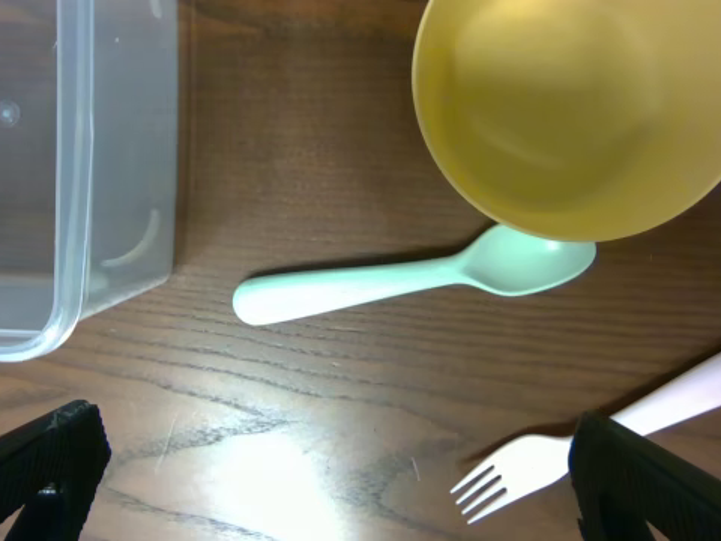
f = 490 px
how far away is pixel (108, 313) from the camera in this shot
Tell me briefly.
The camera's distance to pixel (108, 313) comes out to 23.3cm.

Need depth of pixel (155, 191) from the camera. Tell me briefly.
The range from the camera to pixel (155, 191) is 22.7cm.

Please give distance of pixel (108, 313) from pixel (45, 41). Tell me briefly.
A string stretched from pixel (108, 313) to pixel (45, 41) would measure 13.4cm.

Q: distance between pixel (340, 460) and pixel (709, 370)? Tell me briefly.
A string stretched from pixel (340, 460) to pixel (709, 370) would measure 17.0cm.

